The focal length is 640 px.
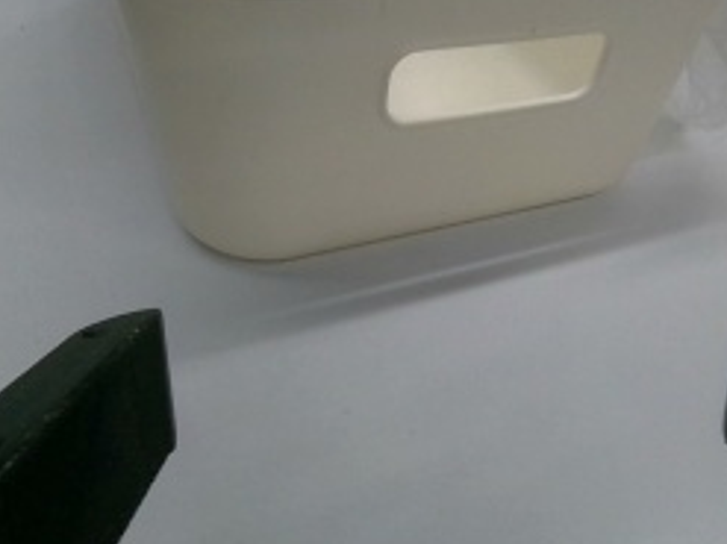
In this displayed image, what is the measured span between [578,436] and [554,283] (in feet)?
0.196

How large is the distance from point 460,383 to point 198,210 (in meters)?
0.095

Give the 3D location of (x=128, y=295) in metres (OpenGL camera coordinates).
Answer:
(-0.073, -0.007, -0.201)

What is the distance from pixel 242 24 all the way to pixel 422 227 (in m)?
0.099

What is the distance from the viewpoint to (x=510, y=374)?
189mm

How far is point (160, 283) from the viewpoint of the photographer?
20.5cm

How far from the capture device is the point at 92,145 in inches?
9.95

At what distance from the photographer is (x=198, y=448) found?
0.165m

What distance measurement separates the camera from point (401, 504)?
0.158 metres

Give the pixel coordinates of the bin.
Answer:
[422,107]

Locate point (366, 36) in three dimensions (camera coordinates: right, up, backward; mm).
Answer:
(1, 58, -158)

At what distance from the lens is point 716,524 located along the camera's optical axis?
6.26 inches

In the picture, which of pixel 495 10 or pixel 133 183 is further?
pixel 133 183

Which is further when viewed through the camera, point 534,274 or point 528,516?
point 534,274

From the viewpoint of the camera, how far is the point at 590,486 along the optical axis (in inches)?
6.48

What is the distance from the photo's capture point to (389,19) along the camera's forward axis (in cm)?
15.7

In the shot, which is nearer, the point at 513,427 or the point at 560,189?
the point at 513,427

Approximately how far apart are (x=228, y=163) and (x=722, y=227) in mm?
191
